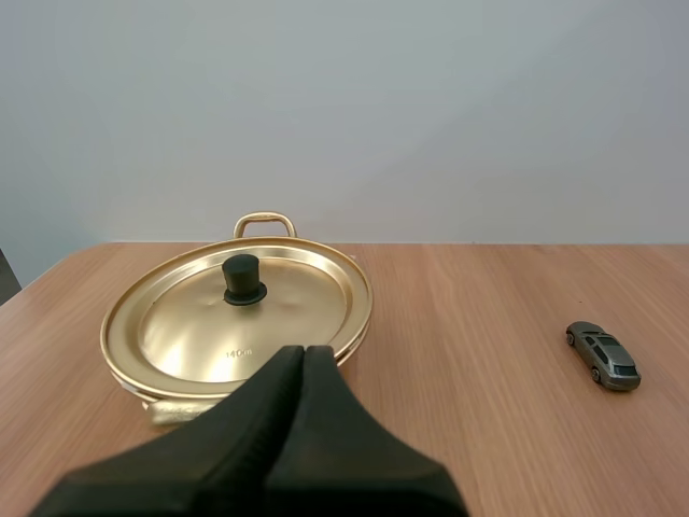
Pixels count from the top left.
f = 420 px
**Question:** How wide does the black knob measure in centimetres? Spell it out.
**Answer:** two centimetres

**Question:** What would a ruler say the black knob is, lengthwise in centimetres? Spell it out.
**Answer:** three centimetres

